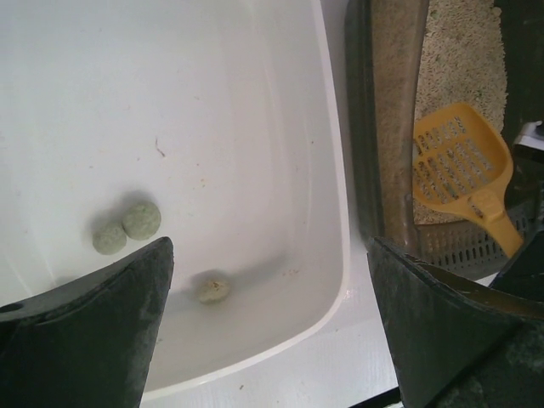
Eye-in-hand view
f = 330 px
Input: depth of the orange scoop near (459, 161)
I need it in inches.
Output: ~13.5 in
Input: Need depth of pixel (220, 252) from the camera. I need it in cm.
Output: ~33.3 cm
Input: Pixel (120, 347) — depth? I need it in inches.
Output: ~3.9 in
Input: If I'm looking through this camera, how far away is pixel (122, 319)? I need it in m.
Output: ~0.100 m
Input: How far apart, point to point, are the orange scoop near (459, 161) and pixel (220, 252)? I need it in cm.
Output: ~26.4 cm
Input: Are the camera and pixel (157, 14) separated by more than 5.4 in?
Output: Yes
